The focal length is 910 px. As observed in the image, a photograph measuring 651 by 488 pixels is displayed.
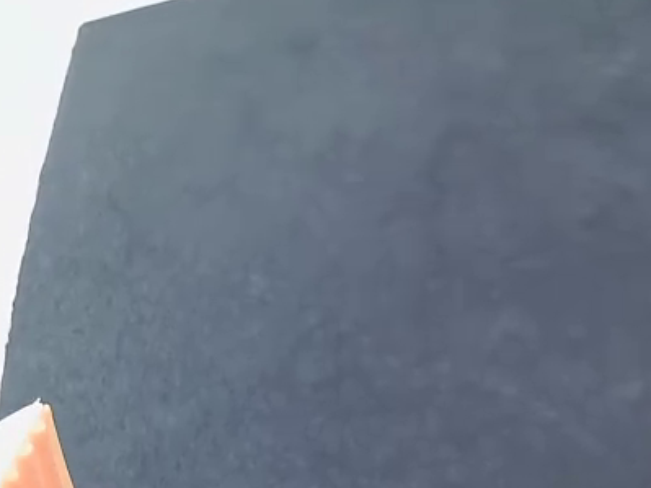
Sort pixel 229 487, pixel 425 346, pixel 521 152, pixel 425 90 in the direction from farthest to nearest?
1. pixel 425 90
2. pixel 521 152
3. pixel 425 346
4. pixel 229 487

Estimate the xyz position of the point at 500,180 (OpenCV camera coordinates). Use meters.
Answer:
(0.115, -0.043, 0.591)

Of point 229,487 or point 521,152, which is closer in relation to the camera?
point 229,487

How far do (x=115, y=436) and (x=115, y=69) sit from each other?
1.309ft

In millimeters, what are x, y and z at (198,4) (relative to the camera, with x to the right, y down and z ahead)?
(-128, -234, 843)

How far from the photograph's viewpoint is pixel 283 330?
0.534 m

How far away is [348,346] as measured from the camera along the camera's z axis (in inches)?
20.36

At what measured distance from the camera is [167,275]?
0.586m

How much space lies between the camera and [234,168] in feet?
2.128

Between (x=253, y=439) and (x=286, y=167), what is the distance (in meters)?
0.225

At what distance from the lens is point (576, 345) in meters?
0.487

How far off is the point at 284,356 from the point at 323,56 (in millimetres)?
308

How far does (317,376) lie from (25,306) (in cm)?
22.6

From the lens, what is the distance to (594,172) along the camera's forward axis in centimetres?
58.1

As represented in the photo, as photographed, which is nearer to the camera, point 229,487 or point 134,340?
point 229,487

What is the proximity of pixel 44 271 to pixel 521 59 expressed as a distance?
396 millimetres

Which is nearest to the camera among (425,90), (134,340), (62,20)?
(134,340)

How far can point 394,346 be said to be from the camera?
1.676 ft

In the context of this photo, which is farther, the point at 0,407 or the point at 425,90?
the point at 425,90

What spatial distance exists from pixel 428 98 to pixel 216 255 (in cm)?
20.4

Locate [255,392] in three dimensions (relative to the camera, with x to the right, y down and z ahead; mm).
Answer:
(-40, 84, 505)

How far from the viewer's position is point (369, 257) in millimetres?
563

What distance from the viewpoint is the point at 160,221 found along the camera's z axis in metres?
0.625
